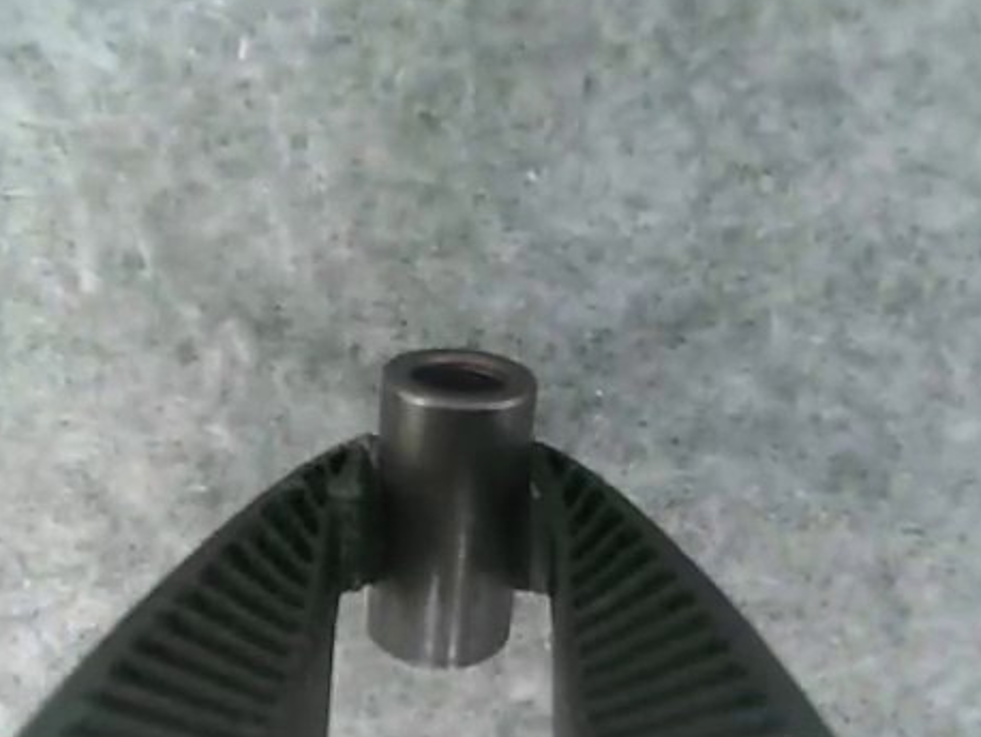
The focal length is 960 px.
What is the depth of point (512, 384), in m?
0.114
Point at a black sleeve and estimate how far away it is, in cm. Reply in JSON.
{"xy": [453, 540], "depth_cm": 11.3}
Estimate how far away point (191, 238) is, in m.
0.129
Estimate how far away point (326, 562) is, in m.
0.104
